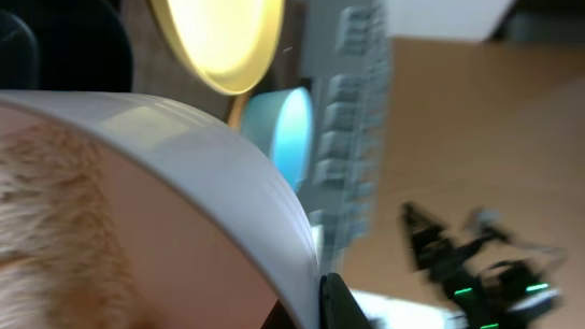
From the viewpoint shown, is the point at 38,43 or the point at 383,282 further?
the point at 383,282

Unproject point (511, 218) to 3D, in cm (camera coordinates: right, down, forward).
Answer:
(63.7, 15.8, 97.5)

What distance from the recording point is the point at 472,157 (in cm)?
100.4

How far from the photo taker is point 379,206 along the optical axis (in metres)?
1.072

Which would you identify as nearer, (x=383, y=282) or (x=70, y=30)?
(x=70, y=30)

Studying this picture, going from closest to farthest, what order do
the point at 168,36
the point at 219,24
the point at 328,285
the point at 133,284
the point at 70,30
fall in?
the point at 328,285 < the point at 133,284 < the point at 70,30 < the point at 168,36 < the point at 219,24

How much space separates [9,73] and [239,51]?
19.7 cm

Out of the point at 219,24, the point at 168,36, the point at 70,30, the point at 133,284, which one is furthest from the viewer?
the point at 219,24

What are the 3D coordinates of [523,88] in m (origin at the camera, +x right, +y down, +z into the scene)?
(0.671, -0.221, 0.972)

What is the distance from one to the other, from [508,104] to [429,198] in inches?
13.97

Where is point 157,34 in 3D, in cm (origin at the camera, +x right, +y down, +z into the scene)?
(-8.6, -8.3, 22.7)

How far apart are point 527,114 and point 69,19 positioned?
112.9 cm

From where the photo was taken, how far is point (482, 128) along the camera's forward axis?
0.998 m

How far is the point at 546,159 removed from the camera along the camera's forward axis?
3.124 ft

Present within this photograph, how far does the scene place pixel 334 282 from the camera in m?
0.083

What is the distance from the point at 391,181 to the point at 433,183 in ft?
0.407

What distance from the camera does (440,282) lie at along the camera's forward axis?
0.467 meters

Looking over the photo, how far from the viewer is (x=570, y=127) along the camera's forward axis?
3.080 ft

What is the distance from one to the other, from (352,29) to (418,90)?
646mm

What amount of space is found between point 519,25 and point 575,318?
85.3 cm

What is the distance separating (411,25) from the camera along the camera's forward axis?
3.253 feet

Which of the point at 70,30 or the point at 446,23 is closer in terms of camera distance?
the point at 70,30

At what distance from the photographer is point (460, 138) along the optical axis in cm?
101.3
